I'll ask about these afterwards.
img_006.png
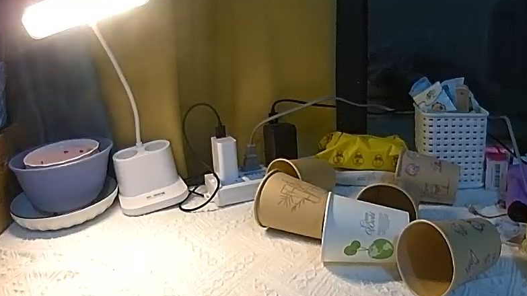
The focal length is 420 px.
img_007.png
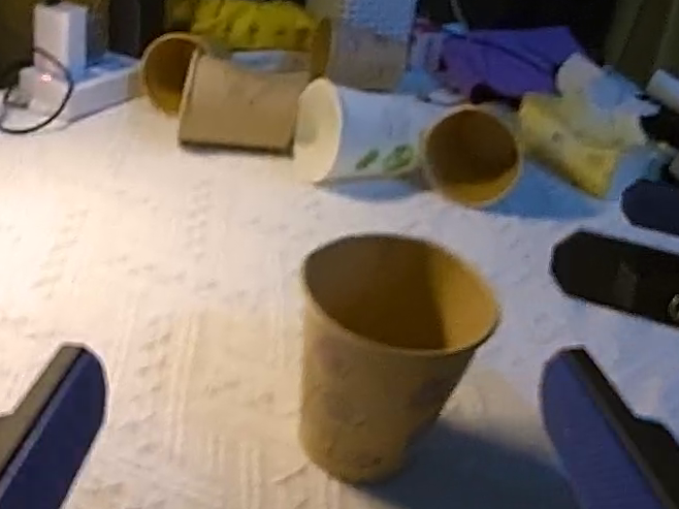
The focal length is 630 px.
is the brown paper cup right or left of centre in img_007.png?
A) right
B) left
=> B
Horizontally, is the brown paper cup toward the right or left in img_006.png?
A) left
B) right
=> B
